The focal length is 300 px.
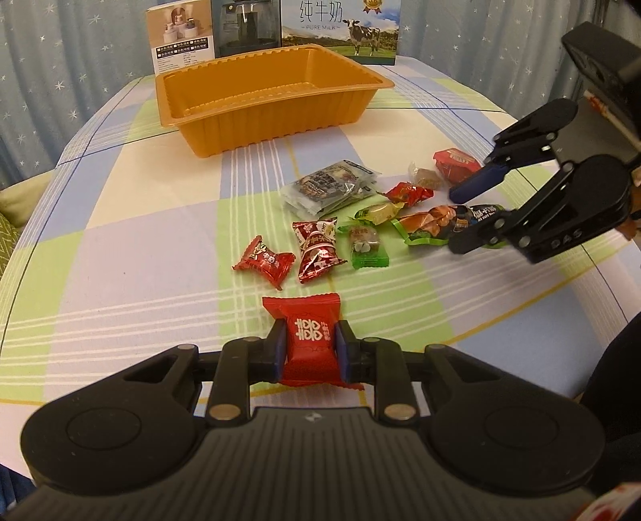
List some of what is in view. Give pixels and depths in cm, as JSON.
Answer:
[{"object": "orange tray", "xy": [256, 116], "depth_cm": 28.8}, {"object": "checked counter", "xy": [140, 256], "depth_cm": 21.8}, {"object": "red candy packet", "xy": [308, 341], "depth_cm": 14.1}]

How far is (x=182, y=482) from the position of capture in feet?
0.122

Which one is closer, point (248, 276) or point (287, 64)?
point (248, 276)

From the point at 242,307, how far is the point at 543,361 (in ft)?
0.733

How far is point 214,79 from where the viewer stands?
0.385m

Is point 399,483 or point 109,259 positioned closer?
point 399,483

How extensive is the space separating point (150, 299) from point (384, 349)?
172 millimetres

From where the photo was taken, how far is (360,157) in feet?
1.028

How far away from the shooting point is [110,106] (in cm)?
46.1

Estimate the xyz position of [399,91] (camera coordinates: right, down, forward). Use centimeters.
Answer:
(15.5, -28.9, 46.4)

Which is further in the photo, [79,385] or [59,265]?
[59,265]

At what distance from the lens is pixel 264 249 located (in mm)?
201

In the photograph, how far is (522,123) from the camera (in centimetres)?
18.8

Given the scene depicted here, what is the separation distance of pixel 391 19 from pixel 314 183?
0.576 m

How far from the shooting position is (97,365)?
0.155 metres

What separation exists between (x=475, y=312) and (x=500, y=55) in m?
1.209

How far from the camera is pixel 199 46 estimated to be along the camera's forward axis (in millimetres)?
474

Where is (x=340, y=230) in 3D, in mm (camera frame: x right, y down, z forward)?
(22, -18, 232)
